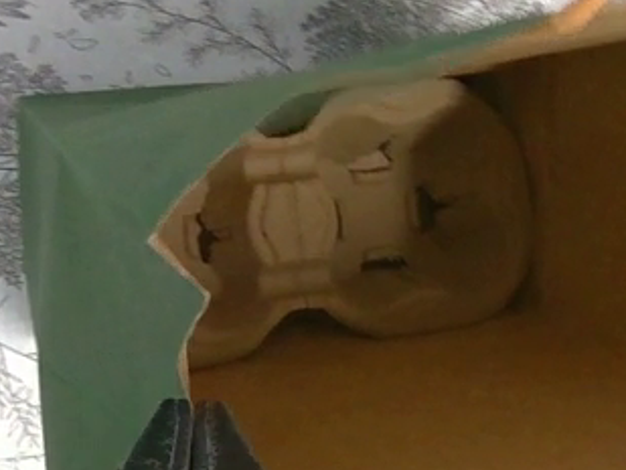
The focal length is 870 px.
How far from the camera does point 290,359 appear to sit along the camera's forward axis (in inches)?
14.18

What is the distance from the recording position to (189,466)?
0.109 meters

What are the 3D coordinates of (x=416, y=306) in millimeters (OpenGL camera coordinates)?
(43, -31, -378)

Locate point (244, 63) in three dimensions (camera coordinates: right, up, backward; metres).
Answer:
(-0.032, 0.076, -0.396)

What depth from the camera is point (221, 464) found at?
107mm

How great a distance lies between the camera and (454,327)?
1.257 ft

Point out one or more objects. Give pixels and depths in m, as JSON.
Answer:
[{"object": "brown pulp carrier", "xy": [363, 217], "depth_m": 0.378}]

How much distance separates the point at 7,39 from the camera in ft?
1.189

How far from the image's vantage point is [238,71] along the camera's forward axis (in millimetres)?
396

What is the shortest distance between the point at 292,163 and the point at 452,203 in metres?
0.070

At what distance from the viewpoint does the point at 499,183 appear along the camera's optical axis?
1.229 feet

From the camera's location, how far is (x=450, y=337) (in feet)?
1.226
